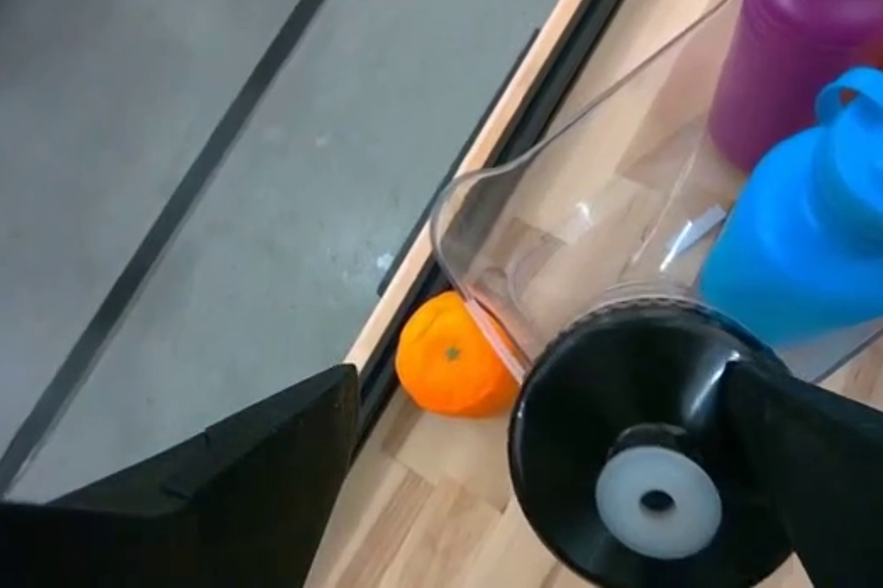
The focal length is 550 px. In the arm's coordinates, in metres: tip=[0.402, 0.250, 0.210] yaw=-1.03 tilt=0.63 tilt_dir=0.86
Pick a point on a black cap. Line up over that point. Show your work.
Black cap: at (590, 405)
Going straight down, the gripper lands at: (556, 387)
Offset right in the picture ≈ 0.007 m
Offset up in the picture ≈ -0.003 m
Picture right, in the arm's axes = (cos(yaw), sin(yaw)) = (cos(-1.03), sin(-1.03)) = (0.515, -0.857)
Picture up, in the arm's axes = (-sin(yaw), cos(yaw)) = (0.857, 0.515)
Move = offset right × picture right + offset up × picture up = 0.007 × (0.515, -0.857) + (-0.003) × (0.857, 0.515) = (0.001, -0.008) m
Goal = tip + move = (0.402, 0.250) + (0.001, -0.008) = (0.403, 0.242) m
Length of the move = √(0.001² + (-0.008)²) = 0.008 m
Lined up before moving (within 0.02 m)? 0.008 < 0.02, so yes
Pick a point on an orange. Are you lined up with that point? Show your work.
Orange: at (446, 355)
Going straight down, the gripper lands at: (556, 387)
Offset right in the picture ≈ -0.078 m
Offset up in the picture ≈ 0.029 m
Picture right, in the arm's axes = (cos(yaw), sin(yaw)) = (cos(-1.03), sin(-1.03)) = (0.515, -0.857)
Picture up, in the arm's axes = (-sin(yaw), cos(yaw)) = (0.857, 0.515)
Move = offset right × picture right + offset up × picture up = -0.078 × (0.515, -0.857) + 0.029 × (0.857, 0.515) = (-0.015, 0.082) m
Goal = tip + move = (0.402, 0.250) + (-0.015, 0.082) = (0.387, 0.332) m
Length of the move = √((-0.015)² + 0.082²) = 0.083 m
Lined up (within 0.02 m)? 0.083 ≥ 0.02, so no
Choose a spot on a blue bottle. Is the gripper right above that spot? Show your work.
Blue bottle: at (851, 217)
Going straight down, the gripper lands at: (556, 387)
Offset right in the picture ≈ 0.080 m
Offset up in the picture ≈ 0.049 m
Picture right, in the arm's axes = (cos(yaw), sin(yaw)) = (cos(-1.03), sin(-1.03)) = (0.515, -0.857)
Picture up, in the arm's axes = (-sin(yaw), cos(yaw)) = (0.857, 0.515)
Move = offset right × picture right + offset up × picture up = 0.080 × (0.515, -0.857) + 0.049 × (0.857, 0.515) = (0.083, -0.043) m
Goal = tip + move = (0.402, 0.250) + (0.083, -0.043) = (0.485, 0.207) m
Length of the move = √(0.083² + (-0.043)²) = 0.093 m
Lined up (within 0.02 m)? 0.093 ≥ 0.02, so no
